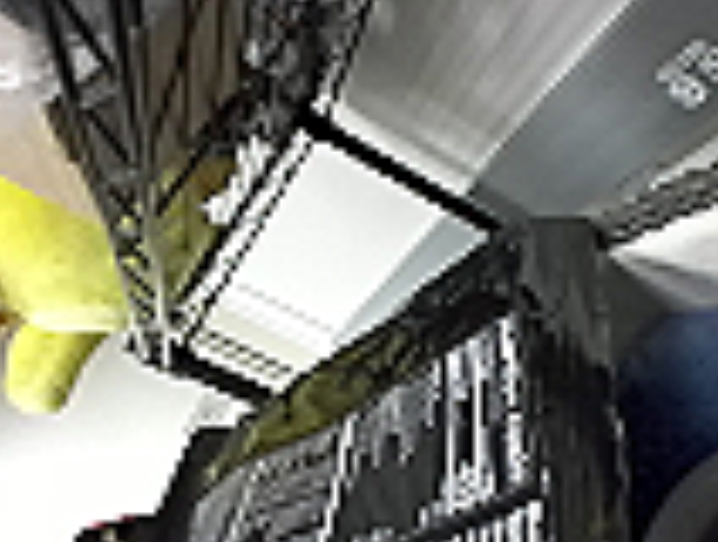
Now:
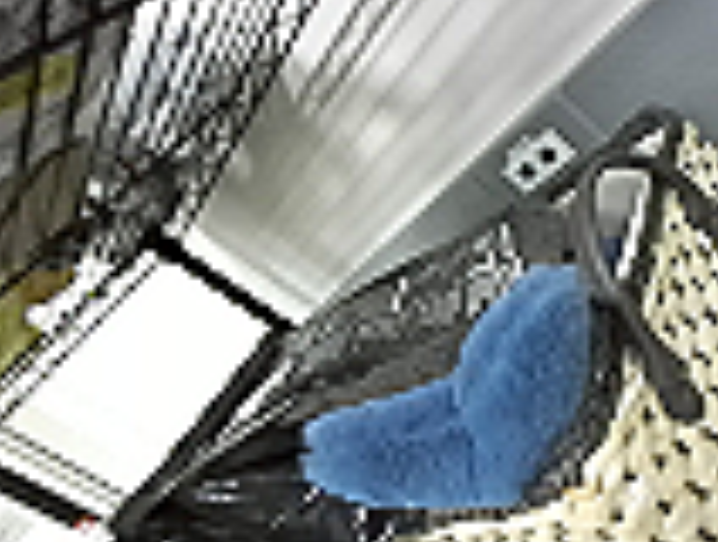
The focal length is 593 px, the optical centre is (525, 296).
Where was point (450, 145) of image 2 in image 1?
out of view
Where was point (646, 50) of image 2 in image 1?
out of view
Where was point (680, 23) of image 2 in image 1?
out of view
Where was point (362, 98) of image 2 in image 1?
out of view
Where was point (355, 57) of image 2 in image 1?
out of view
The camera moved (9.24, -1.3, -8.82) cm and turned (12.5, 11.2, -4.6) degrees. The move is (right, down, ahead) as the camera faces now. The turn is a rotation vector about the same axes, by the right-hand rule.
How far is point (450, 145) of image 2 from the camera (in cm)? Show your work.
In image 1: out of view, so can't triangulate
Depth by eye ≈ 62.0 cm
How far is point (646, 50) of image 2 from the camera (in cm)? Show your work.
In image 1: out of view, so can't triangulate
Depth by eye ≈ 45.4 cm
